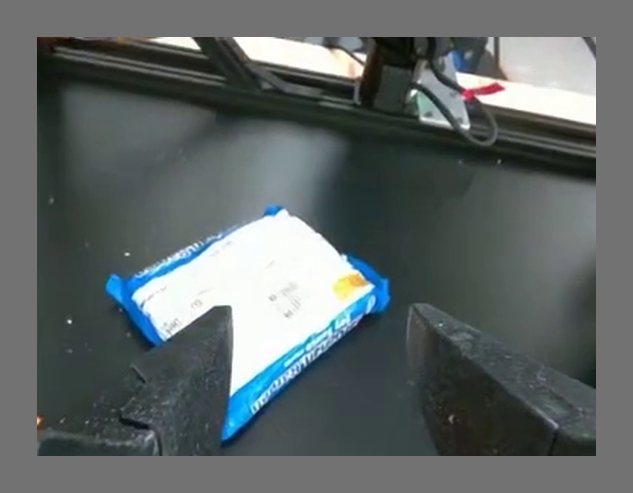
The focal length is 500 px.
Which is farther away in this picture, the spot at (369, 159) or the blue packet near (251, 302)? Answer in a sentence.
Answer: From the camera's viewpoint, the farther of the spot at (369, 159) and the blue packet near (251, 302) is the spot at (369, 159).
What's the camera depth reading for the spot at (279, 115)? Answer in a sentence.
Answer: The distance between the lens and the spot at (279, 115) is 49.2 centimetres.
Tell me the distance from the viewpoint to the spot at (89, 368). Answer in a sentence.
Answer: From the lens, the spot at (89, 368) is about 26.9 centimetres away.
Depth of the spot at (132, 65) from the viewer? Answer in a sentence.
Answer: The spot at (132, 65) sits 49.1 centimetres from the camera.
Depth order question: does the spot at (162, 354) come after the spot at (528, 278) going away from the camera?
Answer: Nope
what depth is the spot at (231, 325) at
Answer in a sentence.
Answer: From the lens, the spot at (231, 325) is about 9.8 centimetres away.
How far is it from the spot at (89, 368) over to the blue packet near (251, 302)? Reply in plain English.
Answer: Straight-line distance, the spot at (89, 368) to the blue packet near (251, 302): 9.7 centimetres.
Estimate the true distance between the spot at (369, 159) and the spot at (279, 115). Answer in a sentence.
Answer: The spot at (369, 159) and the spot at (279, 115) sit about 10.3 centimetres from each other.
